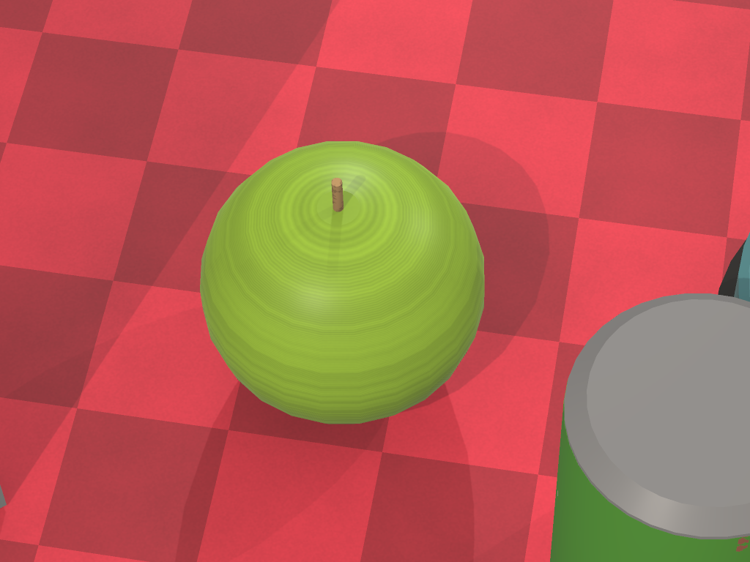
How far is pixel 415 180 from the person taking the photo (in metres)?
0.572

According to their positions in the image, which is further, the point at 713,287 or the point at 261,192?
the point at 713,287

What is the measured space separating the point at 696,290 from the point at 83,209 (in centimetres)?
16.3

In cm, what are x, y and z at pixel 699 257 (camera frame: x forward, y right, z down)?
(62.8, 8.4, -0.6)

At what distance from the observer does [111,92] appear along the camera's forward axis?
0.662 metres

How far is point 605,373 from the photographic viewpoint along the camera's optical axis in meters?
0.453

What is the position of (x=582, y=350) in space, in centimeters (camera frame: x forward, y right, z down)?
(46.0, 4.0, 1.3)

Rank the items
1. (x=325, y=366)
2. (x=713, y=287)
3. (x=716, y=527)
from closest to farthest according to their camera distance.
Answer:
(x=716, y=527) → (x=325, y=366) → (x=713, y=287)

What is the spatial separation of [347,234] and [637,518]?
14.0 centimetres

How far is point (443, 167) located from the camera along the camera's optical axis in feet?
2.118

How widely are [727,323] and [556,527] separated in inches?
2.31

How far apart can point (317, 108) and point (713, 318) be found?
0.221 metres

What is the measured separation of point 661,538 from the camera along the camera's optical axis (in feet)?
1.451

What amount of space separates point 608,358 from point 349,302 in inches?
4.38

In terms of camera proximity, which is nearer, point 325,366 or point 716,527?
point 716,527

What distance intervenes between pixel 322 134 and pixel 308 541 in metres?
0.123

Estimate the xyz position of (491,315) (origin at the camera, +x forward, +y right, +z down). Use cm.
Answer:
(61.9, 3.0, 0.9)

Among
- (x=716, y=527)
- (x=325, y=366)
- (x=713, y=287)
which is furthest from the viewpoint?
(x=713, y=287)

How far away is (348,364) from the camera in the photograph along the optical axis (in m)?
0.559

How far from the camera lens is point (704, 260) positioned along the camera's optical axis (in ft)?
2.058

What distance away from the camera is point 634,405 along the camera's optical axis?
0.449 metres

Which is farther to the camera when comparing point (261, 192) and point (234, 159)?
point (234, 159)

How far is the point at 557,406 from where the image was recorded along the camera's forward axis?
0.604 m
